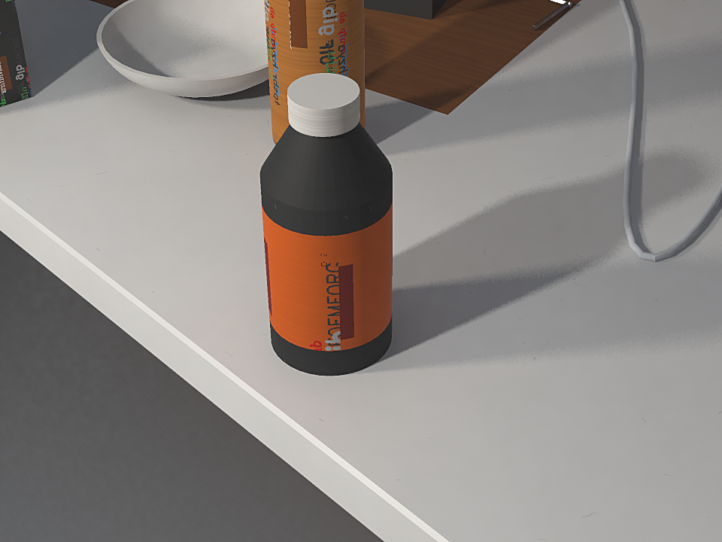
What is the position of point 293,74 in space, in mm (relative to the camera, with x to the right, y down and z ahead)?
(-36, -105, 725)

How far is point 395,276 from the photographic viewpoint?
2.220 feet

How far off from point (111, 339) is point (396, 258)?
3.810 feet

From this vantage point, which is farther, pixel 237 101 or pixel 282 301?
pixel 237 101

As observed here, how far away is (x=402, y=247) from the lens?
696 millimetres

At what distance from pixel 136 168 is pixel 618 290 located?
0.276 metres

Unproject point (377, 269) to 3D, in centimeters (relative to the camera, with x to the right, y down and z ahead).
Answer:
(0.7, -0.1, 59.4)

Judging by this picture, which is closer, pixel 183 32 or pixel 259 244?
pixel 259 244

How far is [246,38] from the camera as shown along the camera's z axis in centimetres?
86.6

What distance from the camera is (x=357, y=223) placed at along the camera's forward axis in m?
0.571

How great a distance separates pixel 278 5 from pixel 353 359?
0.666ft

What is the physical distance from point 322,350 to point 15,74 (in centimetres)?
31.2

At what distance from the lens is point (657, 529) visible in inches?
21.38

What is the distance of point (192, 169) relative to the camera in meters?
0.756

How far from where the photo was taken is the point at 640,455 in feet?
1.889

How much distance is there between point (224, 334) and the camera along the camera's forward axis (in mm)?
642

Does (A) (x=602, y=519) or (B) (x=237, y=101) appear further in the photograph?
(B) (x=237, y=101)
